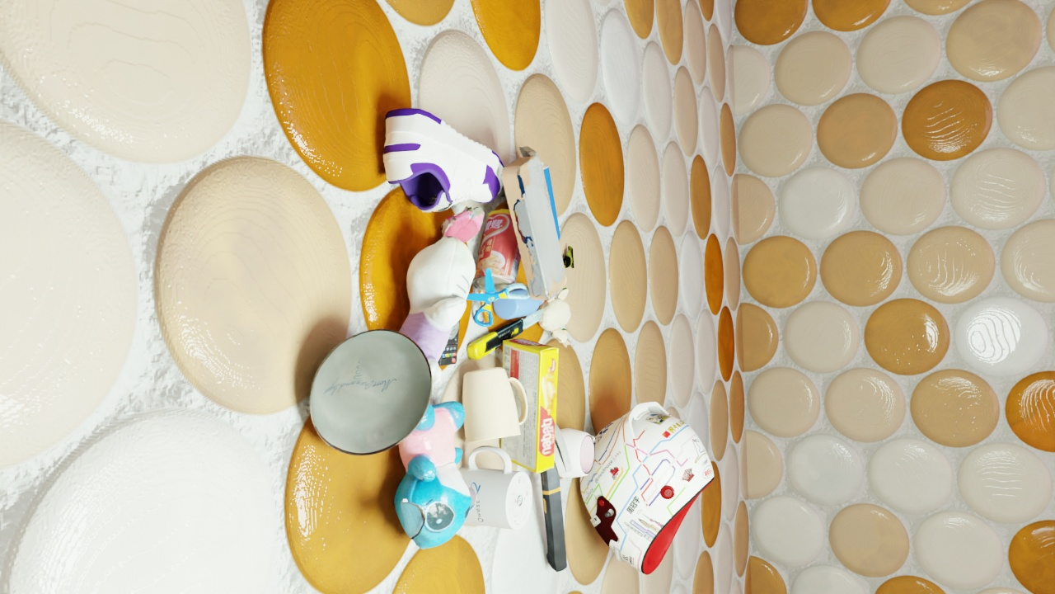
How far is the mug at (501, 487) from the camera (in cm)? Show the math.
Edges: (496, 447), (496, 527)
True size: about 11.9 cm
Size in the image = 527 - 447 = 80 px
Focal length: about 760 px
Depth = focal length * true size / size in the image = 760 * 11.9 / 80 = 113.0 cm
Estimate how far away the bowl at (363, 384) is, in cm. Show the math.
Edges: (370, 330), (370, 454)
True size: about 14.5 cm
Size in the image = 454 - 330 = 124 px
Depth = focal length * true size / size in the image = 760 * 14.5 / 124 = 88.9 cm
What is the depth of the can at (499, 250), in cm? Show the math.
Edges: (504, 208), (496, 288)
True size: about 12.6 cm
Size in the image = sqrt((504 - 496)^2 + (288 - 208)^2) = 80 px
Depth = focal length * true size / size in the image = 760 * 12.6 / 80 = 119.7 cm
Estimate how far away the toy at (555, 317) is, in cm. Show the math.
Edges: (566, 288), (564, 346)
True size: about 10.7 cm
Size in the image = sqrt((566 - 564)^2 + (346 - 288)^2) = 58 px
Depth = focal length * true size / size in the image = 760 * 10.7 / 58 = 140.2 cm
